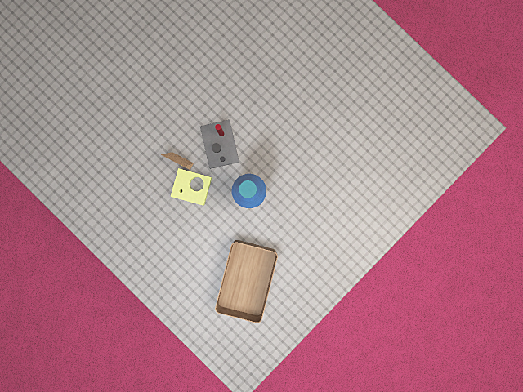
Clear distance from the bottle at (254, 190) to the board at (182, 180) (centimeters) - 6 centimetres
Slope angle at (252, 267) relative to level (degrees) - 0 deg
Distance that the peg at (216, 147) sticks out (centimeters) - 1 centimetre
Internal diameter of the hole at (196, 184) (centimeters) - 3 centimetres
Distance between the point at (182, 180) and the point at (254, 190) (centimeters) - 26 centimetres
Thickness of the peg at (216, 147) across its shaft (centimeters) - 2 centimetres
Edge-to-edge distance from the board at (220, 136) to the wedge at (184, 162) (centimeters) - 3 centimetres
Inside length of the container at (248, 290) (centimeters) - 16 centimetres
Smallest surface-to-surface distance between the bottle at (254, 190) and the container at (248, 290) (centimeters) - 8 centimetres
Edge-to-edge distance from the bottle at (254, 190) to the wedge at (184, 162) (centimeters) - 12 centimetres
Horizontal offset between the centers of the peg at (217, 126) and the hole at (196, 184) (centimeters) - 13 centimetres
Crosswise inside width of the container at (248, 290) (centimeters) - 10 centimetres
